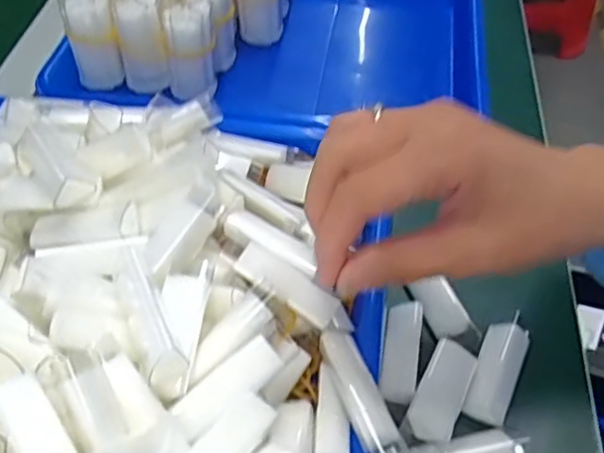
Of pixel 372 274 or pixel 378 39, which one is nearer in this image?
pixel 372 274

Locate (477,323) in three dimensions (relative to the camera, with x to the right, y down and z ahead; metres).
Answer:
(0.099, 0.055, 0.355)

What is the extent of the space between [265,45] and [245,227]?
0.868ft

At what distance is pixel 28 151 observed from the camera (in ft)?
1.082

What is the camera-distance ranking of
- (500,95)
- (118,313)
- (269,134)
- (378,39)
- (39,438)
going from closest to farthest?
(39,438)
(118,313)
(269,134)
(378,39)
(500,95)

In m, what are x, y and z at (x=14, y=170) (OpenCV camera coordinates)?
(-0.158, -0.031, 0.332)

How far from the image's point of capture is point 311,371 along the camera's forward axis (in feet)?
1.044

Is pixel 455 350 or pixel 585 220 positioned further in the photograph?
pixel 455 350

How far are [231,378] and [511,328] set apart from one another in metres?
0.168

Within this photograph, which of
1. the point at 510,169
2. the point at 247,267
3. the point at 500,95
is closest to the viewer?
the point at 510,169

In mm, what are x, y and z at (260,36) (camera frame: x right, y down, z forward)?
(-35, -163, 525)

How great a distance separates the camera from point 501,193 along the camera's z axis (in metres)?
0.239

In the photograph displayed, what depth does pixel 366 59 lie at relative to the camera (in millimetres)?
656

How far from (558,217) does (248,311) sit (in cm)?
13.7

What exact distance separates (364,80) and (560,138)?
1.580 meters

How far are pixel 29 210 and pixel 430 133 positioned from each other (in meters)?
0.214

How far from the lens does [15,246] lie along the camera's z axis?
32.5 cm

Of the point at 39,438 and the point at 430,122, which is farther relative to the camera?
the point at 430,122

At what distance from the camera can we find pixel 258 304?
284mm

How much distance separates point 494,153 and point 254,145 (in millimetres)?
200

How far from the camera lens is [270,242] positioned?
320mm

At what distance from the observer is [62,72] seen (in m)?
0.471

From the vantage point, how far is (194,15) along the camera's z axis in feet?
1.419
